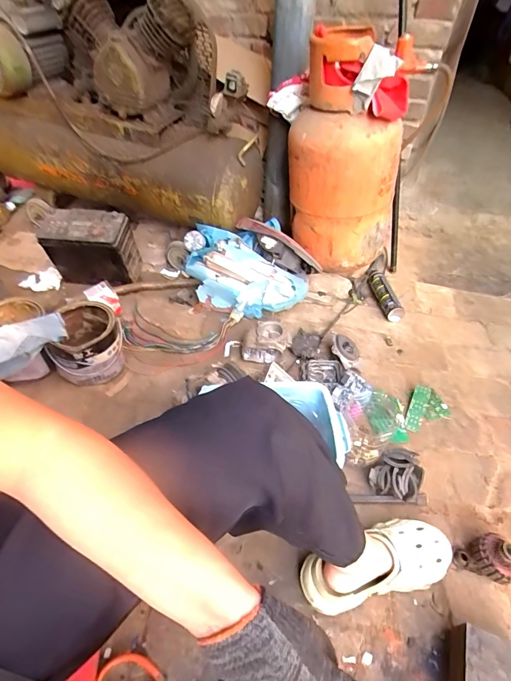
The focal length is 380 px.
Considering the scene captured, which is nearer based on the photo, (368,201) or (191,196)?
(368,201)

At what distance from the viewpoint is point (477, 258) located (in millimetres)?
1304

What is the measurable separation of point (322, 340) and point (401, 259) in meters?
0.51

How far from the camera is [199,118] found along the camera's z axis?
131.0 cm

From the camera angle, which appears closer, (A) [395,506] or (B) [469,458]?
(A) [395,506]

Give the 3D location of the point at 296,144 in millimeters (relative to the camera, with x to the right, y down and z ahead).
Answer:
(118, -569, 1105)

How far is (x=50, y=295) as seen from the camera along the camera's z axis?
1.21 meters

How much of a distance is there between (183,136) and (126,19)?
33.0 centimetres

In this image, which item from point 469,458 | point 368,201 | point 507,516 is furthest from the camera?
point 368,201

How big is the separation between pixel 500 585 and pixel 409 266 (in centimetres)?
95.7

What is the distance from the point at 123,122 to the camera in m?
1.14

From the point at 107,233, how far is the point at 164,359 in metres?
0.41

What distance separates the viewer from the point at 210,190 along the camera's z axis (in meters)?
1.15

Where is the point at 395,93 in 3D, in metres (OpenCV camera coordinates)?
(0.351, -0.621, 0.956)

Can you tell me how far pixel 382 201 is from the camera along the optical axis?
1077mm

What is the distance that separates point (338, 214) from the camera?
110.1 centimetres

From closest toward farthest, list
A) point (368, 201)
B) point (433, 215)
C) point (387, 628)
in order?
1. point (387, 628)
2. point (368, 201)
3. point (433, 215)

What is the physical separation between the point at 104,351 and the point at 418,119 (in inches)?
48.34

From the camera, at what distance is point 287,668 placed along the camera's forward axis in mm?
262

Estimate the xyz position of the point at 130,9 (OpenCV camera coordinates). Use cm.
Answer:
(-34.9, -92.4, 106.3)

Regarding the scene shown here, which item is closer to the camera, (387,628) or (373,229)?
(387,628)

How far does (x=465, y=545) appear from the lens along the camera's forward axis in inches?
28.05

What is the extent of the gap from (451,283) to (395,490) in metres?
0.79
